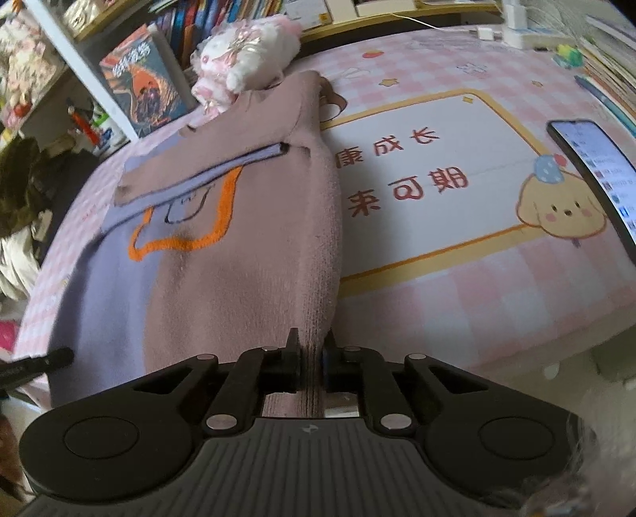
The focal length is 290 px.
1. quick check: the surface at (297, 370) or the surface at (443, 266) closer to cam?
The surface at (297, 370).
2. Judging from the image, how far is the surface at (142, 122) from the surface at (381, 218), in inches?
24.4in.
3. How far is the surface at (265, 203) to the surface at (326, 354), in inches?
6.8in.
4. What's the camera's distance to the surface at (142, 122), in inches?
21.5in.
